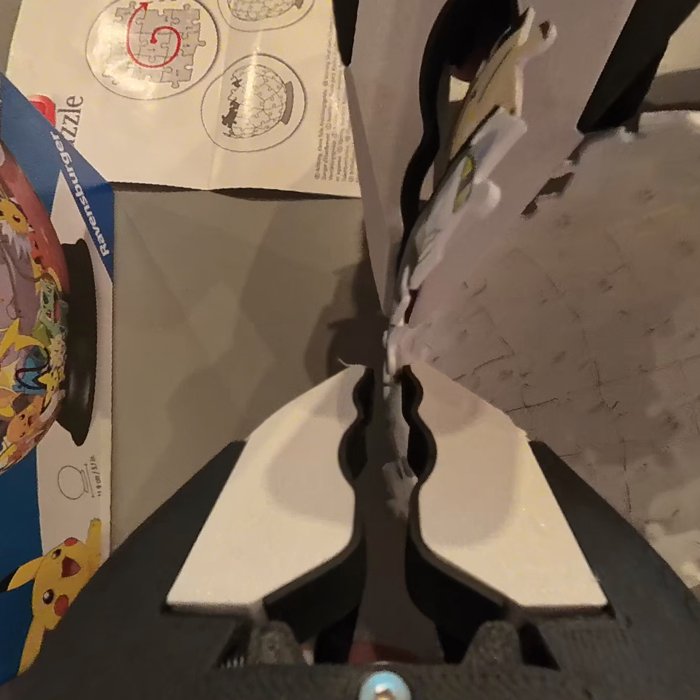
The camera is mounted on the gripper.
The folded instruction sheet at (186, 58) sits 24 centimetres from the camera.
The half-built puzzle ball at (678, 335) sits 12 centimetres from the camera.
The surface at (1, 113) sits 16 centimetres from the camera.
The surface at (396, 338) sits 12 centimetres from the camera.
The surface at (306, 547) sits 7 centimetres from the camera.
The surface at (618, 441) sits 14 centimetres from the camera.
